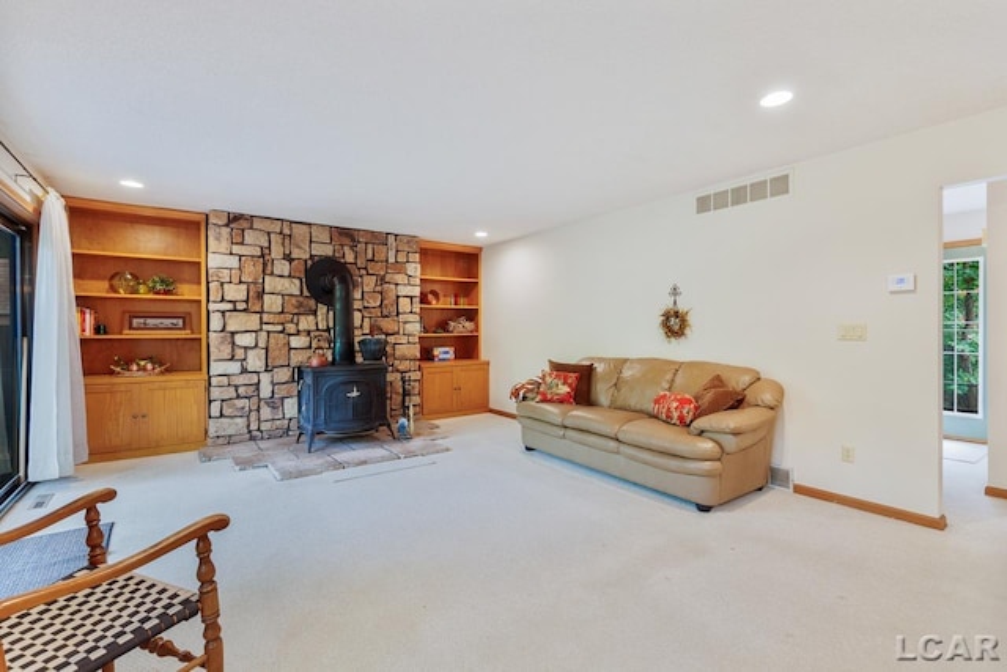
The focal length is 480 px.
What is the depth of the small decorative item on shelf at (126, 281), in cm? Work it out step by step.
Opposite edges: (108, 282), (141, 282)
Physical size ≈ 33.4 cm
Size in pixels = 141 - 108 = 33 px
Depth = focal length * physical size / size in pixels = 480 * 33.4 / 33 = 485.8 cm
